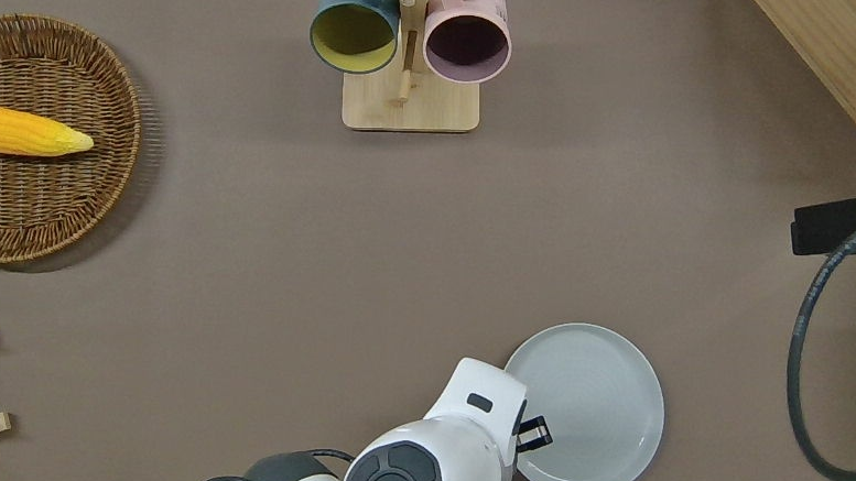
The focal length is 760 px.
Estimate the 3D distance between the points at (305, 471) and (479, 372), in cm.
16.2
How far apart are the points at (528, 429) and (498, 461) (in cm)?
14.4
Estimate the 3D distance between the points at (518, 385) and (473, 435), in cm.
6.2
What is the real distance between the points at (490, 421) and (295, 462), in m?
0.16
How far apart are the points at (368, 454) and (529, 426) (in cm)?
27.5
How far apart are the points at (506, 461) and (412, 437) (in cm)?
13.2
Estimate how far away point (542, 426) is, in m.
0.73
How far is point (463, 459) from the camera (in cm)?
53.0
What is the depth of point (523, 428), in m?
0.76
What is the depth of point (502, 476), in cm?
61.1
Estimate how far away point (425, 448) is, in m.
0.51
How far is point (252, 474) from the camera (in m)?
0.57
